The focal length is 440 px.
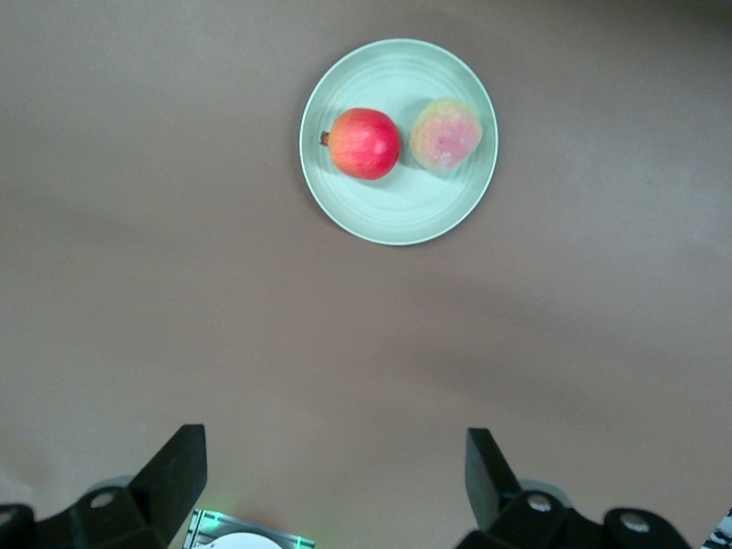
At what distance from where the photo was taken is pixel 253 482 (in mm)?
657

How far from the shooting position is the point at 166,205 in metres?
0.548

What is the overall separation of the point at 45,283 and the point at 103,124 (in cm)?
22.6

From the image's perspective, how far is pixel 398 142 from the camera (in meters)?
0.461

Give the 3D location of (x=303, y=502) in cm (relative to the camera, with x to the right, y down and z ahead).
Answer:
(-9.9, 34.3, 66.6)

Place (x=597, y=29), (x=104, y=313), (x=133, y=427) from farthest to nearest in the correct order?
(x=133, y=427) → (x=104, y=313) → (x=597, y=29)

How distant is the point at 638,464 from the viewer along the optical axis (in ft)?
2.109

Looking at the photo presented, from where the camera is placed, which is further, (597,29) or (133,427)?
(133,427)

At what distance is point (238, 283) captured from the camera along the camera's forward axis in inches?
22.62

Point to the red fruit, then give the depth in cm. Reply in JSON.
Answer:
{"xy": [366, 142], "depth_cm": 44.6}

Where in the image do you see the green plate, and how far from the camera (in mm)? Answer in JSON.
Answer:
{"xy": [395, 219], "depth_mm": 543}

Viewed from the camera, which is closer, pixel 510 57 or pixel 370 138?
pixel 370 138

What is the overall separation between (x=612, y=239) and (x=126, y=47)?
0.624 meters

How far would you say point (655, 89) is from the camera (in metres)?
0.507

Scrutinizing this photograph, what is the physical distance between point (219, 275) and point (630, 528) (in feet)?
1.780

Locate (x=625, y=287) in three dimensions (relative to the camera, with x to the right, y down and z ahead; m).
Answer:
(0.333, 0.015, 0.572)

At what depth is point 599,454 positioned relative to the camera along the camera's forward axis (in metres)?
0.638

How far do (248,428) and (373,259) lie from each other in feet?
1.004

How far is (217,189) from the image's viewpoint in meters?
0.542
